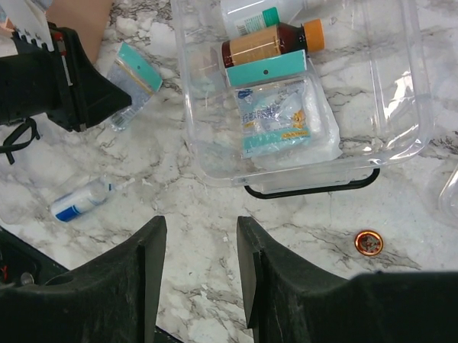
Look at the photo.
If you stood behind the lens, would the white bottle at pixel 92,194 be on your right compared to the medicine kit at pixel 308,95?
No.
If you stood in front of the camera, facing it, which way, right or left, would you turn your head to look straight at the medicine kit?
Left.
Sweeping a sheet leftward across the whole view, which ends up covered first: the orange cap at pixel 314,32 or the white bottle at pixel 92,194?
The orange cap.
